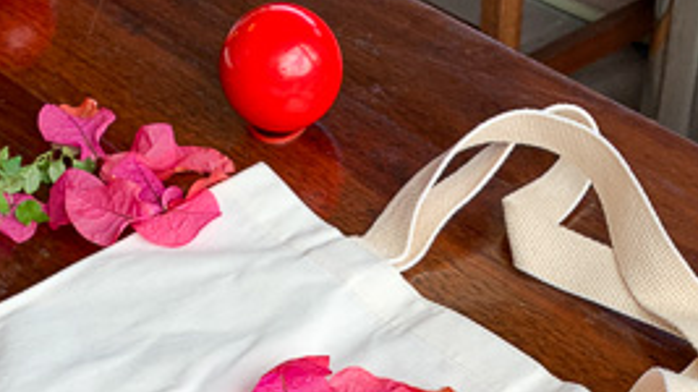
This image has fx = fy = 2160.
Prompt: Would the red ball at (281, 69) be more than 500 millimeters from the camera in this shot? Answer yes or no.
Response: Yes

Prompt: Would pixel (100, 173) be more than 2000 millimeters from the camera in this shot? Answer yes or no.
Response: No

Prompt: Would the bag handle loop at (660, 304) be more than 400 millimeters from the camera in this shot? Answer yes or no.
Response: Yes

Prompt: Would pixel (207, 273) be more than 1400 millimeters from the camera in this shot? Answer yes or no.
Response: No

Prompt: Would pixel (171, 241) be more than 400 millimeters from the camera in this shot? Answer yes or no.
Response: Yes

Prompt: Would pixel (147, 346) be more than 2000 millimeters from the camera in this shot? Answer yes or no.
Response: No

